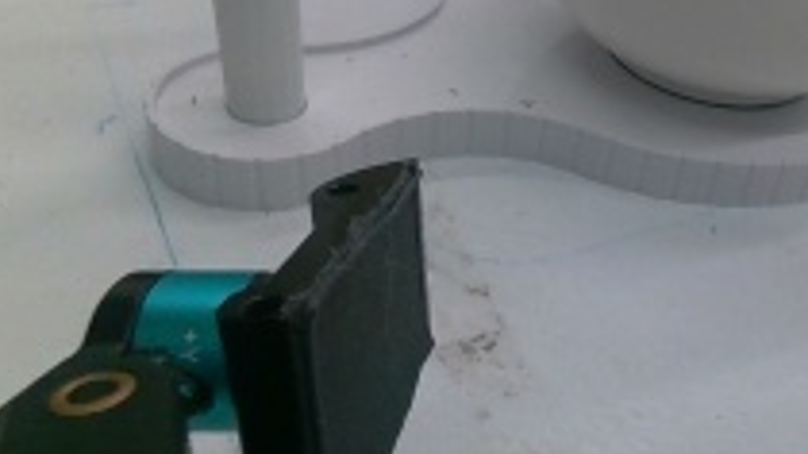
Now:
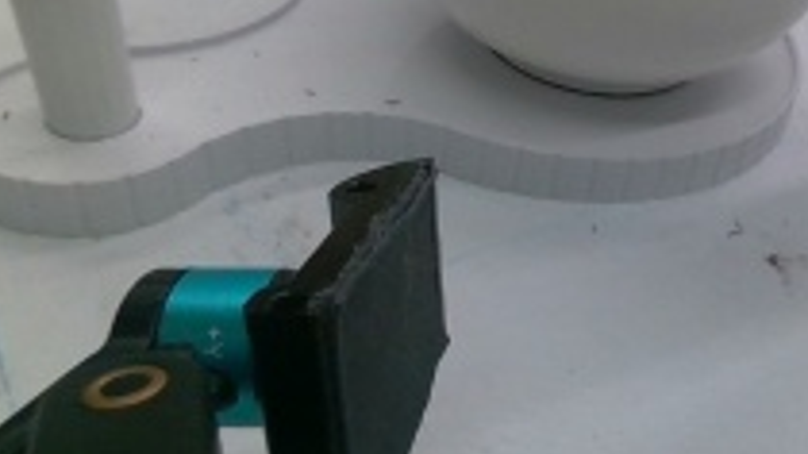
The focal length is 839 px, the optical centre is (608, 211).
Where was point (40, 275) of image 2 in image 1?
[220, 240]
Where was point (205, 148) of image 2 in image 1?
[364, 136]
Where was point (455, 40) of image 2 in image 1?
[586, 49]
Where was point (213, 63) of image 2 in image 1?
[367, 63]
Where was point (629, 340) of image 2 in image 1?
[748, 332]
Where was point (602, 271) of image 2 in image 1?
[721, 267]
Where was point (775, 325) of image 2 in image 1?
out of view
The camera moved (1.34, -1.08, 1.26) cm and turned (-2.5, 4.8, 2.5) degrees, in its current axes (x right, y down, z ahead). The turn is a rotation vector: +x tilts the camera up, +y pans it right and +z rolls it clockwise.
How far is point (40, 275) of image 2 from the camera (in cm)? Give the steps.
In image 1: (220, 240)
Lens distortion: small
Without the rotation = (220, 240) rotated by (2.5, -4.8, -2.5) degrees = (132, 223)
Parallax in x = 132 - 40 = 92 px
Pixels from centre = 132 - 608 = -476 px
Depth = (focal length × move right - pixels from centre × move ahead) / parallax = (839 × 1.34 - (-476) × 1.26) / 92 = (1124.26 - (-599.76)) / 92 = 1724.02 / 92 = 18.7 cm
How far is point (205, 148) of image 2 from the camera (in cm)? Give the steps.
In image 1: (364, 136)
Lens distortion: small
Without the rotation = (364, 136) rotated by (2.5, -4.8, -2.5) degrees = (280, 109)
Parallax in x = 280 - 205 = 75 px
Pixels from centre = 280 - 608 = -328 px
Depth = (focal length × move right - pixels from centre × move ahead) / parallax = (839 × 1.34 - (-328) × 1.26) / 75 = (1124.26 - (-413.28)) / 75 = 1537.54 / 75 = 20.5 cm
